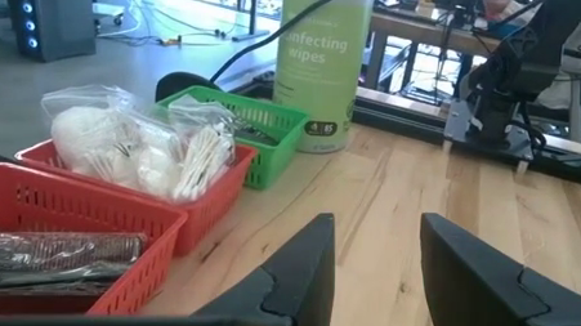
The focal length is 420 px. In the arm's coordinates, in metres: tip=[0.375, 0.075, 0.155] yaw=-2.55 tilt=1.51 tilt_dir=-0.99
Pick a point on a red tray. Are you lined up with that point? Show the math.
Red tray: pixel (9, 197)
Going straight down, the gripper lands: below the picture
Error right in the picture ≈ -0.238 m
Error up in the picture ≈ 0.168 m
Picture right, in the arm's axes = (cos(yaw), sin(yaw)) = (cos(-2.55), sin(-2.55)) = (-0.830, -0.558)
Picture up, in the arm's axes = (-sin(yaw), cos(yaw)) = (0.558, -0.830)
Move = error right * picture right + error up * picture up = -0.238 * (-0.830, -0.558) + 0.168 * (0.558, -0.830) = (0.291, -0.007) m
Goal = tip + move = (0.375, 0.075) + (0.291, -0.007) = (0.666, 0.068) m
Length of the move = sqrt(0.291^2 + (-0.007)^2) = 0.291 m
Lined up (within 0.02 m)? 0.291 >= 0.02, so no
